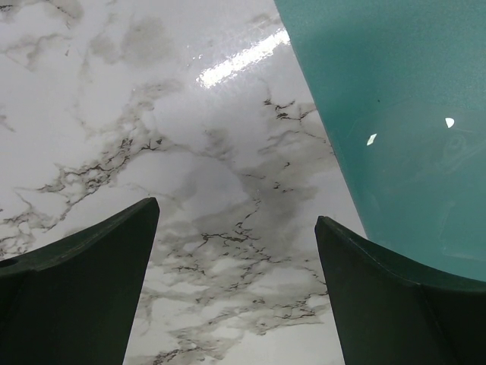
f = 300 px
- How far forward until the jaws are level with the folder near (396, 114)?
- Approx. 39 millimeters.
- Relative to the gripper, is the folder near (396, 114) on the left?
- No.
